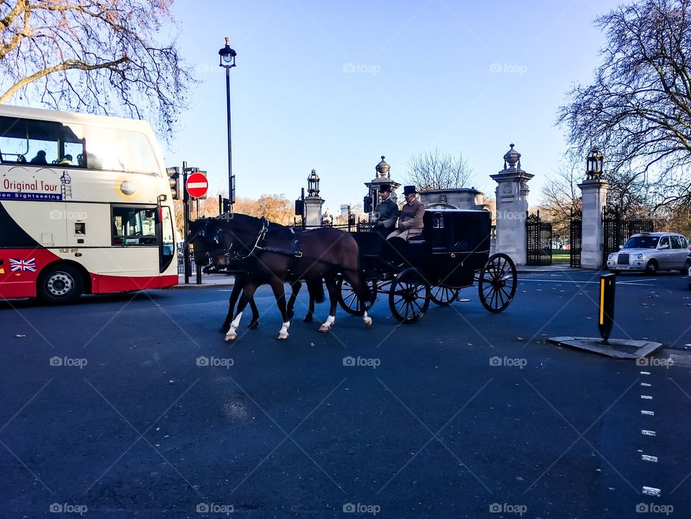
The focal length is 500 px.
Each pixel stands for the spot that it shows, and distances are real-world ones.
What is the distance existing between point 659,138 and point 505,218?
8495 millimetres

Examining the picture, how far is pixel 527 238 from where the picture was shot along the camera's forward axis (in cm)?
2725

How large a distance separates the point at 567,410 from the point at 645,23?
26174mm

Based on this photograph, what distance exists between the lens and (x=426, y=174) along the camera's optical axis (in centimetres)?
4951

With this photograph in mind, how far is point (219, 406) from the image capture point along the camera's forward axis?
4.46 m

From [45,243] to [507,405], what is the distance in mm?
10810

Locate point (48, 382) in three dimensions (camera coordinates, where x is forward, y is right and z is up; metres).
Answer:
(5.22, -3.09, -1.28)

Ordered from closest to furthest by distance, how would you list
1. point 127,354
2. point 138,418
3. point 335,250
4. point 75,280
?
point 138,418
point 127,354
point 335,250
point 75,280

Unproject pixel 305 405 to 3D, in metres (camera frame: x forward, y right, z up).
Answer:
(4.46, -0.35, -1.30)

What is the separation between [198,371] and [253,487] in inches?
110

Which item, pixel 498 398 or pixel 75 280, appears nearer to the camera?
pixel 498 398

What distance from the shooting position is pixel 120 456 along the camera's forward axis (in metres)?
3.48

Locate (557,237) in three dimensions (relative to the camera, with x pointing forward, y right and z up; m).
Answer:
(59.75, 25.33, 2.58)

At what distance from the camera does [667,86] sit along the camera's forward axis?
2464 cm

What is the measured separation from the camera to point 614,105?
2521 cm

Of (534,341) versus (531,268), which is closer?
(534,341)

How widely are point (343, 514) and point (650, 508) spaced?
174 centimetres

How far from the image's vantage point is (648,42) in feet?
79.4

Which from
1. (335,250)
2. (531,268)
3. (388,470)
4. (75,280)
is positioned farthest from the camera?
(531,268)

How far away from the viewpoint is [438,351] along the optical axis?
658 cm

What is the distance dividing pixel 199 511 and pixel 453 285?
24.0 feet

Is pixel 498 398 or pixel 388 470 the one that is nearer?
pixel 388 470

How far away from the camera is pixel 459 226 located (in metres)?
9.32
